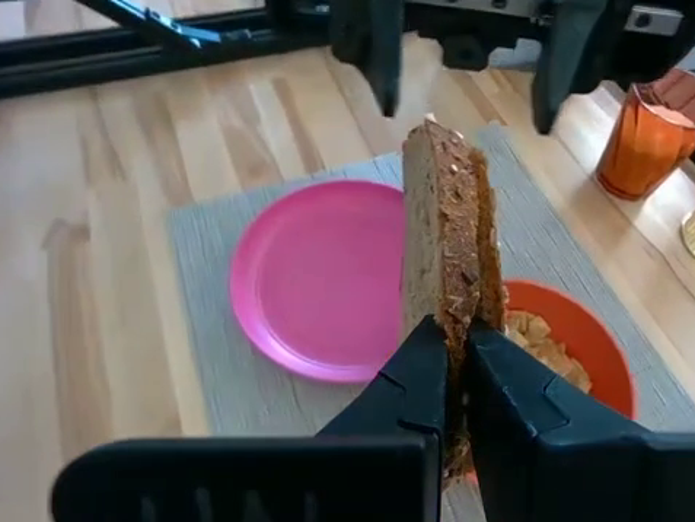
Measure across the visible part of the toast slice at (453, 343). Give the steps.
Physical size ≈ 8.4 cm
Endpoints: (453, 131), (453, 480)
Size in pixels = 480 − 131 = 349 px
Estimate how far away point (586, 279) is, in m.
0.447
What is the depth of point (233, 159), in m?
0.478
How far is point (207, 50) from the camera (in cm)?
54.0
